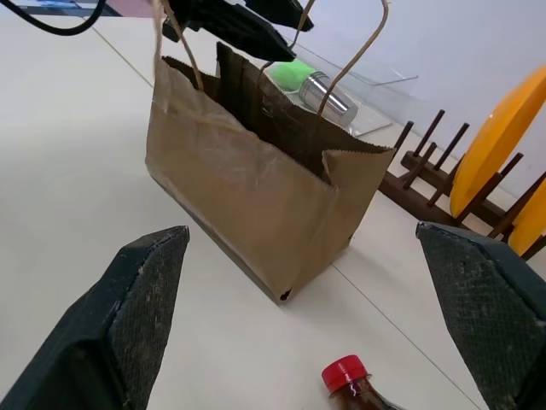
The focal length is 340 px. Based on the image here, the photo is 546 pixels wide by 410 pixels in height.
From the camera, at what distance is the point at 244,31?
23.5 cm

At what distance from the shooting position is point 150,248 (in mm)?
77

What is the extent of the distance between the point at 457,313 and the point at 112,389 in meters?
0.078

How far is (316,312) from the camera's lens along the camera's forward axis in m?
0.285

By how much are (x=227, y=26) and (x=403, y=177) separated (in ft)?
1.114

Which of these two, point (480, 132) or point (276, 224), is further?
point (480, 132)

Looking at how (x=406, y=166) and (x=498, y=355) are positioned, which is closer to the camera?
(x=498, y=355)

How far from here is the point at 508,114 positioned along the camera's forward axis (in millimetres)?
322

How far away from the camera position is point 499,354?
67 mm

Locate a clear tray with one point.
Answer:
(374,120)

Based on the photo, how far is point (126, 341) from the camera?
0.062 meters

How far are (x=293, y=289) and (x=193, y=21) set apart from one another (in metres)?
0.223

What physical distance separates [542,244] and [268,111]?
30.9cm

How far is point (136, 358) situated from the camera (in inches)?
2.60

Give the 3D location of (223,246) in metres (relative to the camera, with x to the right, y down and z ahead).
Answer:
(-0.042, 0.038, 0.312)

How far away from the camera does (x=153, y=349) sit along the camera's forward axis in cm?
7.4

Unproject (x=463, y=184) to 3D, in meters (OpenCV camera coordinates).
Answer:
(0.214, -0.022, 0.367)

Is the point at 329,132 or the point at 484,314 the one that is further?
the point at 329,132
